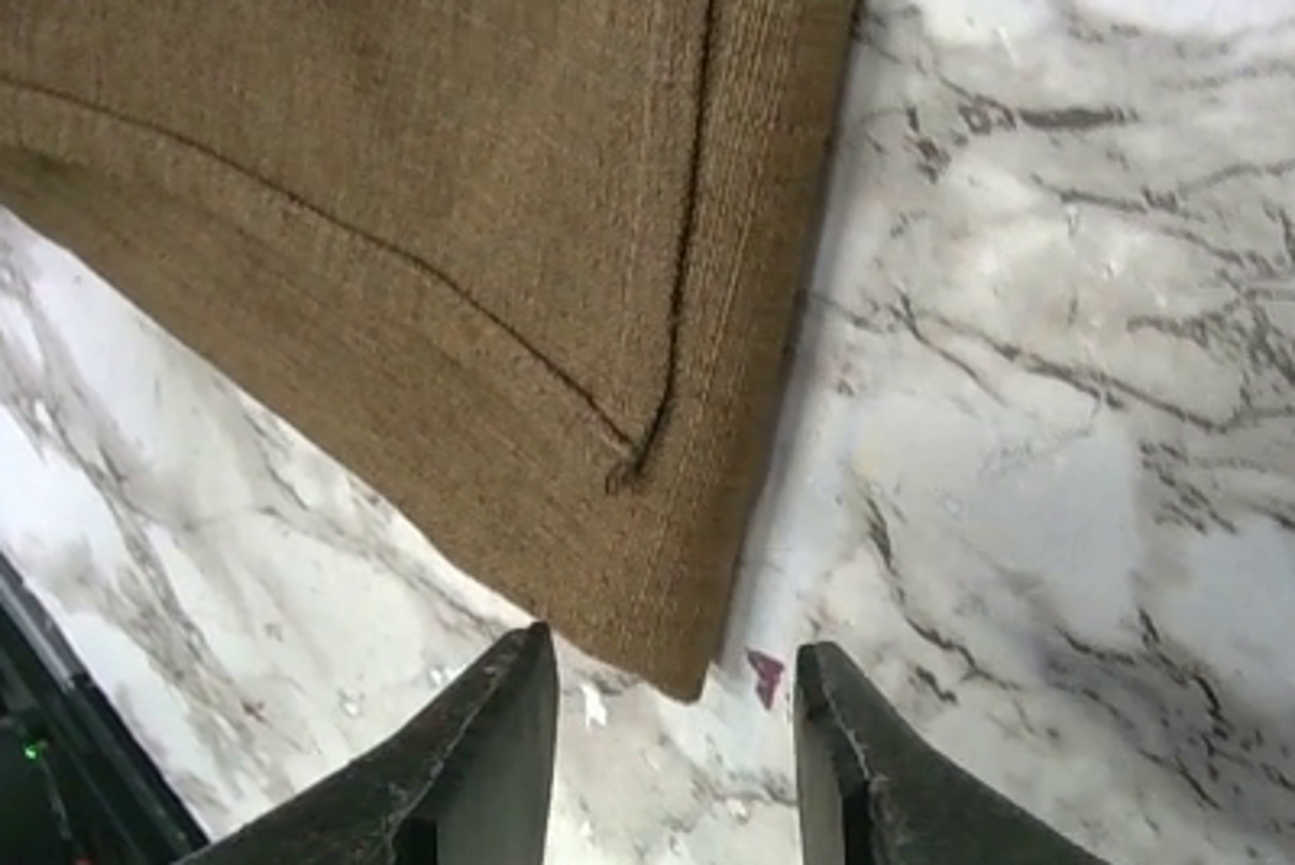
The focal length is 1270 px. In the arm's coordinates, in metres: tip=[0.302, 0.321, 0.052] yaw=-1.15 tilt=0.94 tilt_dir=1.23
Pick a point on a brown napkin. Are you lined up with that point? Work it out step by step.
Brown napkin: pixel (403, 43)
Spot straight below the gripper: (867, 591)
Error right in the picture ≈ -0.063 m
Error up in the picture ≈ 0.074 m
Picture right, in the arm's axes = (cos(yaw), sin(yaw)) = (cos(-1.15), sin(-1.15)) = (0.408, -0.913)
Picture up, in the arm's axes = (-sin(yaw), cos(yaw)) = (0.913, 0.408)
Move = error right * picture right + error up * picture up = -0.063 * (0.408, -0.913) + 0.074 * (0.913, 0.408) = (0.042, 0.088) m
New position = tip + move = (0.302, 0.321) + (0.042, 0.088) = (0.344, 0.409) m
Distance to move = sqrt(0.042^2 + 0.088^2) = 0.098 m
Lined up (within 0.02 m)? 0.098 >= 0.02, so no
